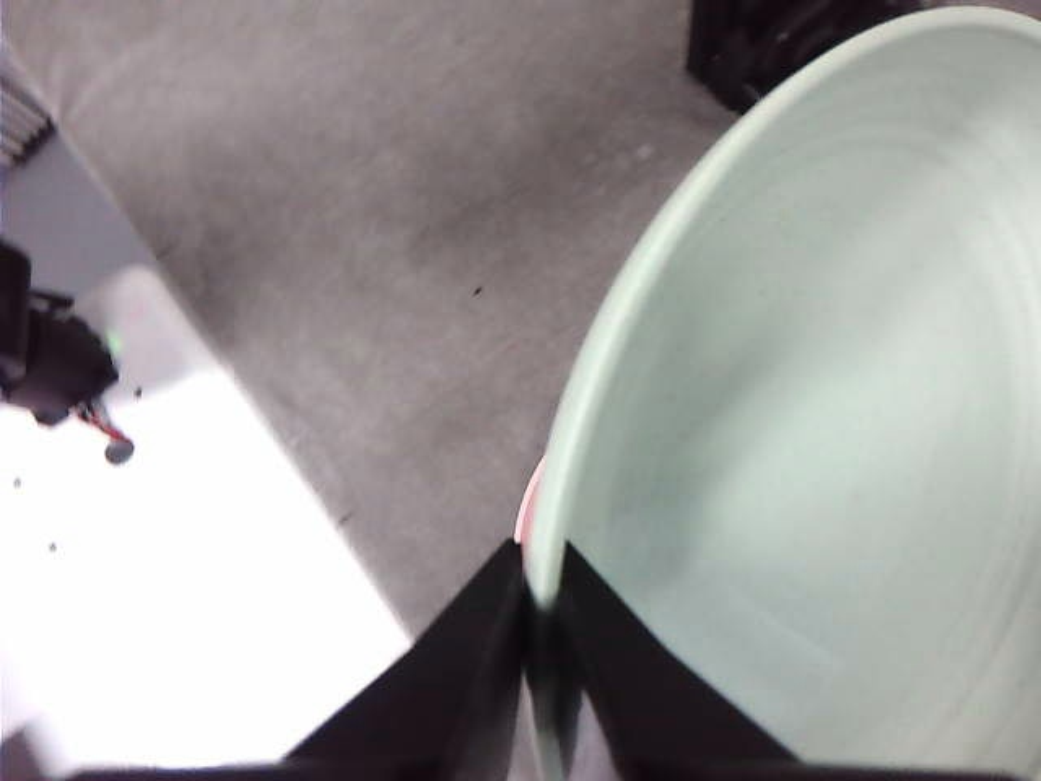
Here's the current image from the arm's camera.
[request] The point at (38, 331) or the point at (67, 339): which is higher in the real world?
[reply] the point at (38, 331)
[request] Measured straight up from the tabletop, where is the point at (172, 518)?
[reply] around 0.000 metres
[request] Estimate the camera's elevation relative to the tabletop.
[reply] around 0.419 metres
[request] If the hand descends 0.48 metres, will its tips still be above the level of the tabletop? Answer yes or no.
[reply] no
